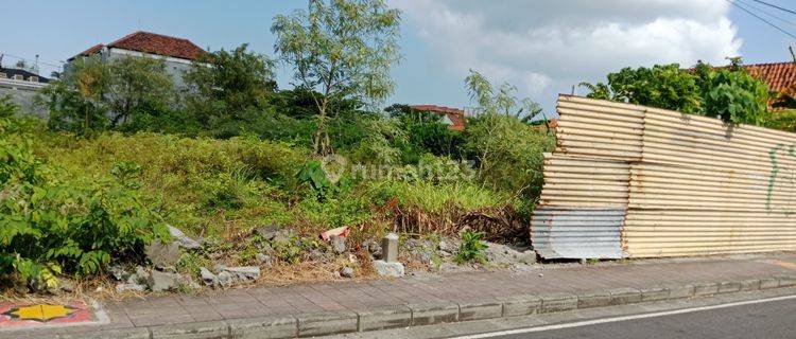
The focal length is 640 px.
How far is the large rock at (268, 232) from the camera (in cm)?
815.6
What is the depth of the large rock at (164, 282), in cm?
657.0
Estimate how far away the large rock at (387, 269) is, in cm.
809.4
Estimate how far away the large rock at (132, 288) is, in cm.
648.8
